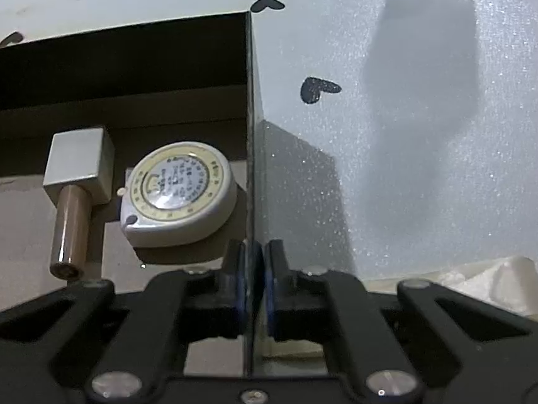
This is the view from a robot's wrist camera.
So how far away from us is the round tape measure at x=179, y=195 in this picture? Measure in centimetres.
20.8 cm
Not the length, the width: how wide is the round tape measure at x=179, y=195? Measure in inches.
2.1 in
